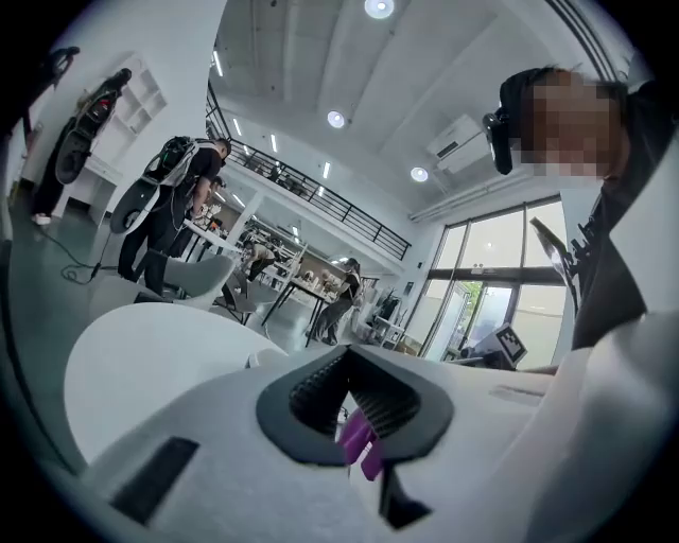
Is it more than 10ft from the camera to the point at (429, 257)? Return a boolean.
Answer:
True
How far is the point at (355, 285) from where the picture was taken? Use feet. Use a full sentence.
Answer:
From where the picture was taken, the point at (355, 285) is about 7.8ft away.
Where along the depth axis is the point at (218, 290), counting from the camera? Use feet. Use a full sentence.
Answer:
The point at (218, 290) appears at a camera distance of 1.8ft.
What depth would a depth sensor at the camera report for the point at (210, 221)? Use feet. Use a full sentence.
Answer:
Judging by eye, the point at (210, 221) is 5.0ft from the camera.
Judging from the image, how far is the point at (210, 221) from the point at (355, 285)? Use feet. Use a full sentence.
Answer:
The real-world distance between the point at (210, 221) and the point at (355, 285) is approximately 6.9ft.
